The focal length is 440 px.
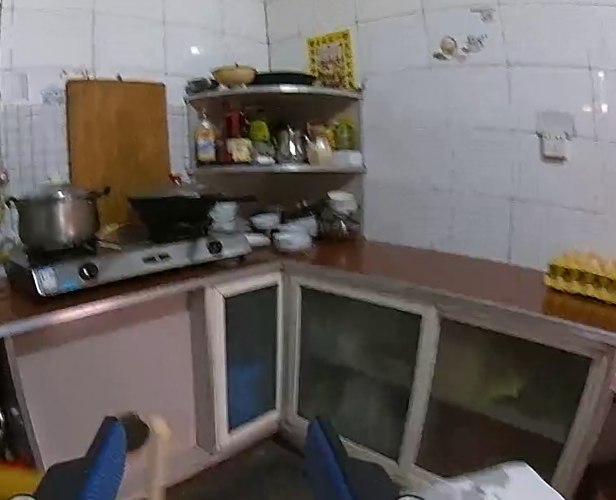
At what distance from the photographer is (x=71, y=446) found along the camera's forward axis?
963 millimetres

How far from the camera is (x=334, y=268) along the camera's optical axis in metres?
1.354

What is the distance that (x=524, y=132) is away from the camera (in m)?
1.428

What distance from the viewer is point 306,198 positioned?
2.021 meters

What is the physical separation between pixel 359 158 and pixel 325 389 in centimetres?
96.0

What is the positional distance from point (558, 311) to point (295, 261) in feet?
2.756

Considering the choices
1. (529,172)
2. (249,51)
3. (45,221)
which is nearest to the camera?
(45,221)

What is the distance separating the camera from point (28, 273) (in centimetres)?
92.3

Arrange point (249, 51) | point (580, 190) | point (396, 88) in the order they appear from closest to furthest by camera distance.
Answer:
1. point (580, 190)
2. point (396, 88)
3. point (249, 51)

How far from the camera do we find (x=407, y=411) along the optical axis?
1.249 meters

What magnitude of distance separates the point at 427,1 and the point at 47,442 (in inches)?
80.52

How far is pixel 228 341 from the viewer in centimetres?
132.9

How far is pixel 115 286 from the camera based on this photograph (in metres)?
1.062

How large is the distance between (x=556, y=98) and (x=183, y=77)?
149.4 centimetres

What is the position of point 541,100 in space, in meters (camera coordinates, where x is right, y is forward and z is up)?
(0.867, 1.363, 0.554)

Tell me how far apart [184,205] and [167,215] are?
0.215 ft

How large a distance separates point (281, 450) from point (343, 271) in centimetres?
75.5

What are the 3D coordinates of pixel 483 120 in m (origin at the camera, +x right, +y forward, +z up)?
(0.681, 1.526, 0.501)

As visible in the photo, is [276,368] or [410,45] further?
[410,45]

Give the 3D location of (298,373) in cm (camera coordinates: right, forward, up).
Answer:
(-2.9, 152.2, -43.9)

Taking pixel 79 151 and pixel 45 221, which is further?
pixel 79 151

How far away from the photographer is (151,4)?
157.5 cm
